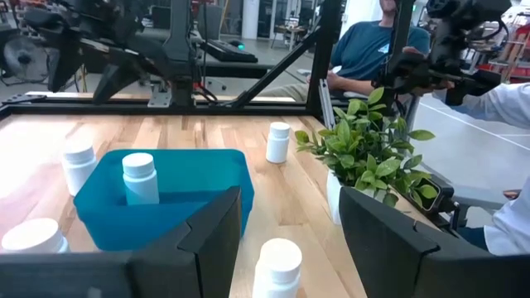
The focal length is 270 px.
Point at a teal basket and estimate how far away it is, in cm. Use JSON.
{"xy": [197, 172], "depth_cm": 41.1}
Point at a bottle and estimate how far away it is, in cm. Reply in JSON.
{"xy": [277, 277], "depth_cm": 21.8}
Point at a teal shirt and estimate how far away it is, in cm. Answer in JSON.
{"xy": [359, 54], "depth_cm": 116.1}
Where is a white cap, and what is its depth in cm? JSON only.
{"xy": [138, 165], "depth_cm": 32.5}
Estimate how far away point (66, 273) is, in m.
0.035
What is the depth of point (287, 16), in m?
3.462
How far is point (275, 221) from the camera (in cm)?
36.9
